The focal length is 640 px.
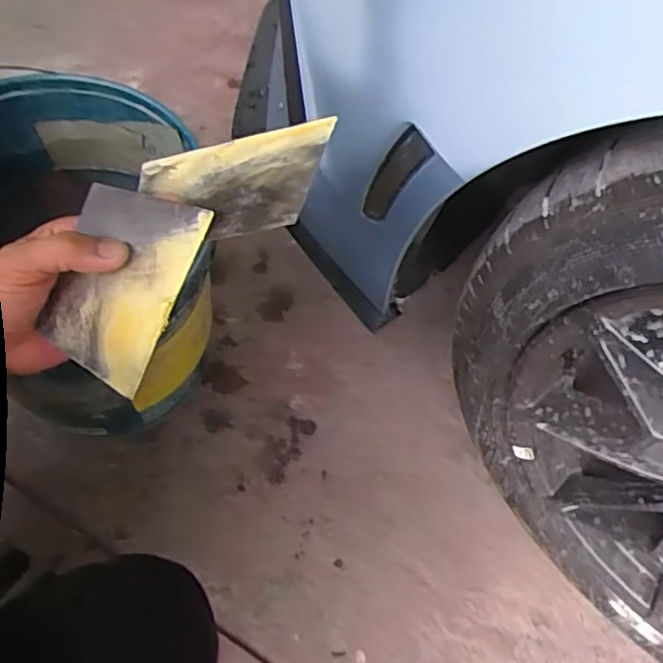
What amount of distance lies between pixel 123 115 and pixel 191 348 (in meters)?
0.27

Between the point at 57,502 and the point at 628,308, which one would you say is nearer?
the point at 628,308

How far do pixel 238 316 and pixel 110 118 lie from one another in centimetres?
32.8

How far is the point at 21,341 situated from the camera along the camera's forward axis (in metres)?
0.42

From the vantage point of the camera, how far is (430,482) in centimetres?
81.7

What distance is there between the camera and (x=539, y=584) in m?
0.76

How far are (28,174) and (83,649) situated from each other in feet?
1.93

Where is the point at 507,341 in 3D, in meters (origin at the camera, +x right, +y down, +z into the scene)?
(0.151, 0.009, 0.547)

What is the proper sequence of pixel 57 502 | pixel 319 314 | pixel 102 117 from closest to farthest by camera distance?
pixel 102 117
pixel 57 502
pixel 319 314

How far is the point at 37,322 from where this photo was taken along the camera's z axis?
1.364 feet

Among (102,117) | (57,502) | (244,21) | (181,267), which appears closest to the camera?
(181,267)

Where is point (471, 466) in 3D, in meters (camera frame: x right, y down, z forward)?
(0.184, 0.177, 0.834)

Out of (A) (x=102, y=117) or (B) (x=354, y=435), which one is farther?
(B) (x=354, y=435)

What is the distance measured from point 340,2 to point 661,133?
0.782ft

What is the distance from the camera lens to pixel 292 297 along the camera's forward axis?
0.94 m

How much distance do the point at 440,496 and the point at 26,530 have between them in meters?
0.51

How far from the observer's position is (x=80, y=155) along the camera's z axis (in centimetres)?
75.4

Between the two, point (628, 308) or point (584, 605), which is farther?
point (584, 605)

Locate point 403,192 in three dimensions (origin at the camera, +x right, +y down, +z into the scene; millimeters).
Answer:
(58, -111, 506)

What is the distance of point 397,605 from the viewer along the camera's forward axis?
74.4 cm

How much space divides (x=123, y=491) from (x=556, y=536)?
514mm

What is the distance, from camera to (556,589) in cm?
75.2

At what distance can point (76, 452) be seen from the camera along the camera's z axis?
81.4cm
